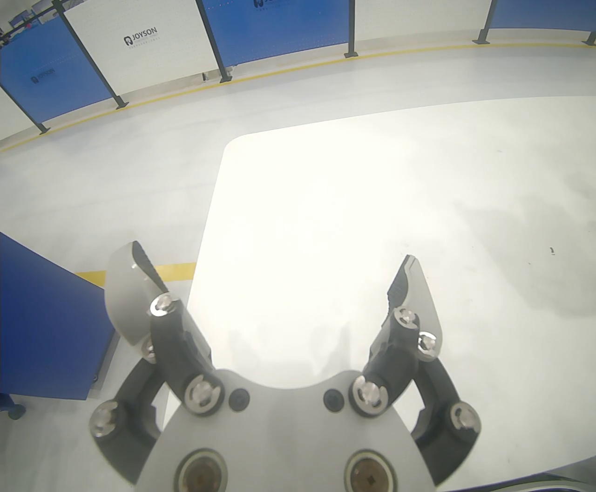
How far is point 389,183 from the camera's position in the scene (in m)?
0.38

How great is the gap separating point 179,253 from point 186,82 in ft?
7.95

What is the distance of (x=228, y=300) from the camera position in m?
0.30

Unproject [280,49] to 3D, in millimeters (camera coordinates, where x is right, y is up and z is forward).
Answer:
(-100, 2144, 2337)

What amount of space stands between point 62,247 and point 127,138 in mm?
1359

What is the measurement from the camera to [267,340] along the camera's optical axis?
0.26m

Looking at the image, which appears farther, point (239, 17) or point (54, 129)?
point (54, 129)

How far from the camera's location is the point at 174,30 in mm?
2107

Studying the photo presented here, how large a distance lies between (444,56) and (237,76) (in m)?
2.23

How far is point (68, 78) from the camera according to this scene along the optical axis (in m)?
2.36

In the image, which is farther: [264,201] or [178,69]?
[178,69]

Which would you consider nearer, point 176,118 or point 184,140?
point 184,140

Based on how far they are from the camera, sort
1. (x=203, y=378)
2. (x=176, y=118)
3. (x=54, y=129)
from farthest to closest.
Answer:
1. (x=54, y=129)
2. (x=176, y=118)
3. (x=203, y=378)

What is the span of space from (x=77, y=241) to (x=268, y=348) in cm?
204.9

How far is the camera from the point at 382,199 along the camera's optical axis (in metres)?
0.36

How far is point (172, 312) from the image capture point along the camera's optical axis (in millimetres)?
76

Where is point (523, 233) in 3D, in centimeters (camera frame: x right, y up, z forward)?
(31.6, 1.7, 28.0)

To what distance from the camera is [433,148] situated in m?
0.40

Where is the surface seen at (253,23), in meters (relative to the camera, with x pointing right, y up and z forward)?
(-0.362, 2.252, 2.123)

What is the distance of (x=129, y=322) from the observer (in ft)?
0.25

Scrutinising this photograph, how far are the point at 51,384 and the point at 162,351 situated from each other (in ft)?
4.12

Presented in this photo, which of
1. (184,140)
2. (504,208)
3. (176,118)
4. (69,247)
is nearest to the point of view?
(504,208)

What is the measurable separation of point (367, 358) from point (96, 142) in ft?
11.17
